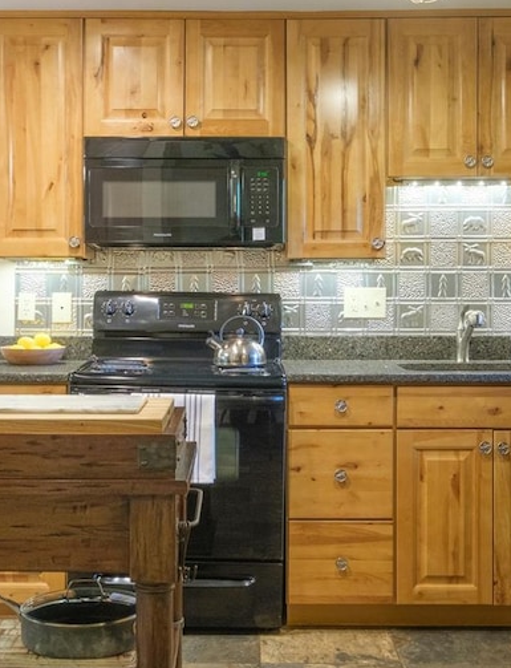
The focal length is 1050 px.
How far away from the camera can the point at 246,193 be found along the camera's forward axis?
12.9 ft

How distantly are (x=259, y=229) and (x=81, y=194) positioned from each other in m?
0.68

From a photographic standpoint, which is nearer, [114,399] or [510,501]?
[114,399]

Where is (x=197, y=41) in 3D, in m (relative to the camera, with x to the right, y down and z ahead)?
(-0.22, -1.08, 3.97)

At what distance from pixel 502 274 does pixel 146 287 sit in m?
1.43

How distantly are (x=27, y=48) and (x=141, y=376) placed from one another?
1.34 meters

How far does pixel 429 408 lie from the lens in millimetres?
3643

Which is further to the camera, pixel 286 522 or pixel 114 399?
pixel 286 522

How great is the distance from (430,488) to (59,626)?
1815 millimetres

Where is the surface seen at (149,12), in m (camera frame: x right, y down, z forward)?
(-0.39, -1.18, 3.96)

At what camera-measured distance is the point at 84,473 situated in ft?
6.74

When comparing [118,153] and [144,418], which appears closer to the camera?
[144,418]

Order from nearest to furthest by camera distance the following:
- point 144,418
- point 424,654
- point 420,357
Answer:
point 144,418 → point 424,654 → point 420,357

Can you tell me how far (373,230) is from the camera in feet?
13.1

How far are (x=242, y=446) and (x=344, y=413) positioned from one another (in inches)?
14.7

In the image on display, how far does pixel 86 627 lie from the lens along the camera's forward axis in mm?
2152

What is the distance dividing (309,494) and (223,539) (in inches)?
13.3

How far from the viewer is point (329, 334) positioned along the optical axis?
4284 millimetres

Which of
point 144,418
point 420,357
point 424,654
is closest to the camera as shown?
point 144,418

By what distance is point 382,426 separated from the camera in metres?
3.66

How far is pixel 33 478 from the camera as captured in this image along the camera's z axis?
2.05 m

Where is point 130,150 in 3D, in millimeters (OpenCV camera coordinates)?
(-462, -674, 3923)

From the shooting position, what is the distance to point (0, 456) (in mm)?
2044
